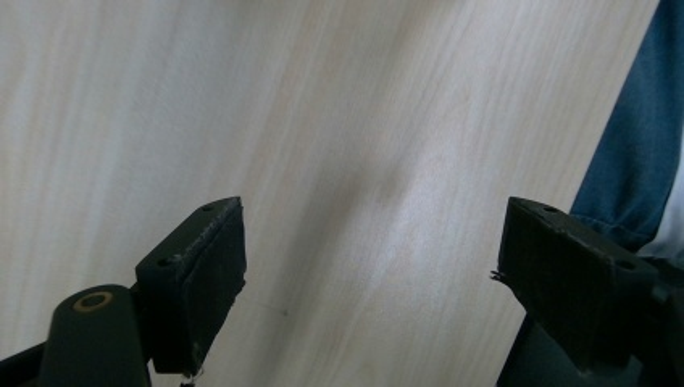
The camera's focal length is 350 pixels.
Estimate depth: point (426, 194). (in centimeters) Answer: 16 cm
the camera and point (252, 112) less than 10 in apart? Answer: Yes
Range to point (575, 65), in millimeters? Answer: 156 mm
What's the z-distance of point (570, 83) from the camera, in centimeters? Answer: 16 cm
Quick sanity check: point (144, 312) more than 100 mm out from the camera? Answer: No
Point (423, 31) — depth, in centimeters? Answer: 15 cm
